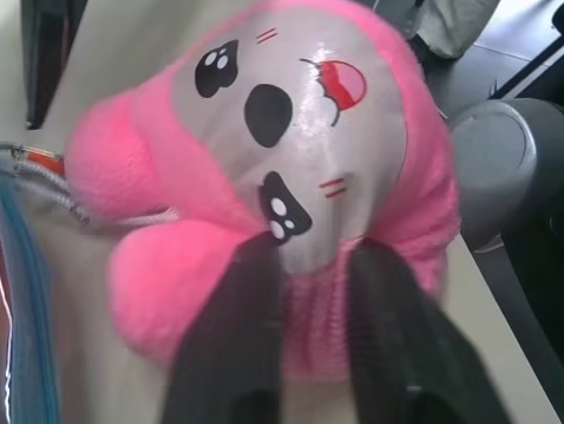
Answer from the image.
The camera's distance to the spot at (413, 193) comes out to 99 mm.
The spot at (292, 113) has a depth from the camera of 94 mm.
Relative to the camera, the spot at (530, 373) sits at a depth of 123 mm.
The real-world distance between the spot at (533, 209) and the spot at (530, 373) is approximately 241 mm.
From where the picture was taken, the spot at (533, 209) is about 330 mm away.
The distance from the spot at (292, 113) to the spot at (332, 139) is 11 mm.
